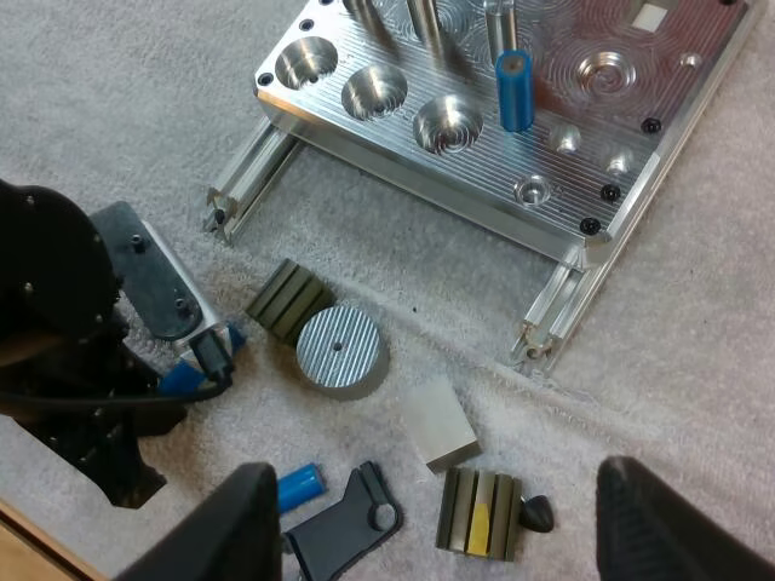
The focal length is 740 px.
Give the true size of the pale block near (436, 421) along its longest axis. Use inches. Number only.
1.8
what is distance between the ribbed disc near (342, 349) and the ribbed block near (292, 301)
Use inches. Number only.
1.7
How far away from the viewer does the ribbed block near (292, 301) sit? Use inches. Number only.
16.9
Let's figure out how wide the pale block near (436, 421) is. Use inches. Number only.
1.2
